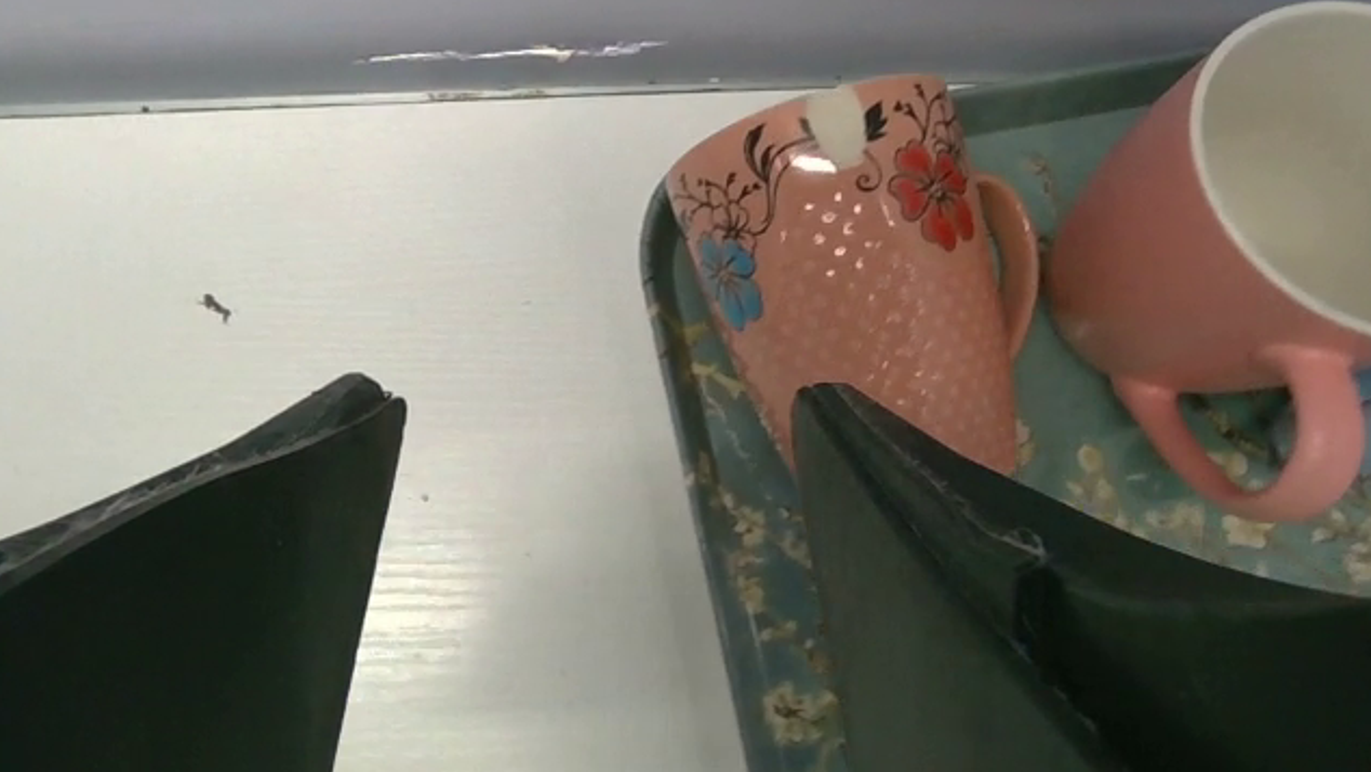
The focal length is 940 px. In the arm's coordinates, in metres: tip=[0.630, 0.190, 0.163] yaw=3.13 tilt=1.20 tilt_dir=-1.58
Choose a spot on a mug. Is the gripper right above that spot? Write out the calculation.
Mug: at (1294, 238)
Spot straight below the gripper: (597, 497)
Offset right in the image ~ 0.199 m
Offset up in the image ~ 0.069 m
Image right, in the arm's axes = (cos(yaw), sin(yaw)) = (cos(3.13), sin(3.13)) = (-1.000, 0.012)
Image up, in the arm's axes = (-sin(yaw), cos(yaw)) = (-0.012, -1.000)
Move = offset right * image right + offset up * image up = 0.199 * (-1.000, 0.012) + 0.069 * (-0.012, -1.000) = (-0.200, -0.067) m
Target = tip + move = (0.630, 0.190) + (-0.200, -0.067) = (0.430, 0.123) m
Distance to move = sqrt((-0.200)**2 + (-0.067)**2) = 0.211 m
Lined up (within 0.02 m)? 0.211 >= 0.02, so no
